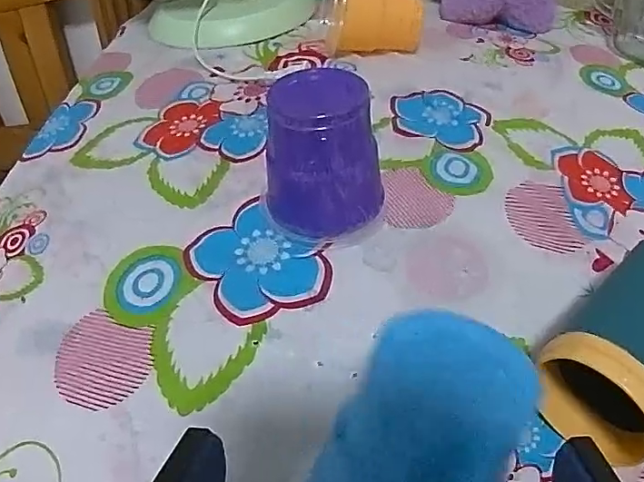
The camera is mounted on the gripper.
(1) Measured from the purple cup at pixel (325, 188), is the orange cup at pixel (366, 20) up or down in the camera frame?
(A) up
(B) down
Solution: A
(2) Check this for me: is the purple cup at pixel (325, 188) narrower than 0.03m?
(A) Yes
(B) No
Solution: B
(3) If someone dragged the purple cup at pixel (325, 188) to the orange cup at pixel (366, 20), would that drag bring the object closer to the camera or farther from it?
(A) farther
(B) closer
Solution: A
